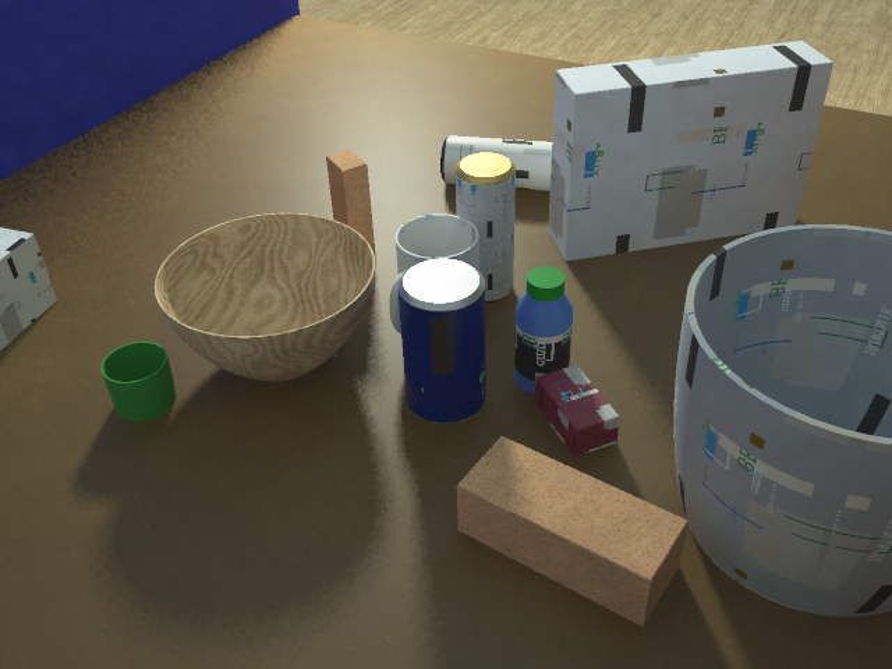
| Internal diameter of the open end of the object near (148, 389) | 4.9 cm |
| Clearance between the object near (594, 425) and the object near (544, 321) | 0.4 cm |
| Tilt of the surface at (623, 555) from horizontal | 0 deg |
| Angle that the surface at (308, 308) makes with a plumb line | 43 deg |
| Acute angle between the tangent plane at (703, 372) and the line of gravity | 0 deg |
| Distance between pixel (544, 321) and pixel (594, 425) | 9.1 cm |
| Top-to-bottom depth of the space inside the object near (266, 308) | 9.1 cm |
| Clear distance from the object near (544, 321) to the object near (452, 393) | 3.0 cm |
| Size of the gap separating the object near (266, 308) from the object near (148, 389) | 1.8 cm |
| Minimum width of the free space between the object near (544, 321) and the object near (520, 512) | 10.2 cm |
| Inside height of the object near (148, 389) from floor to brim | 4.0 cm |
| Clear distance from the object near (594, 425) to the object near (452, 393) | 4.0 cm |
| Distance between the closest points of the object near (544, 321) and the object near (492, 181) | 8.8 cm |
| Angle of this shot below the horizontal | 38 deg |
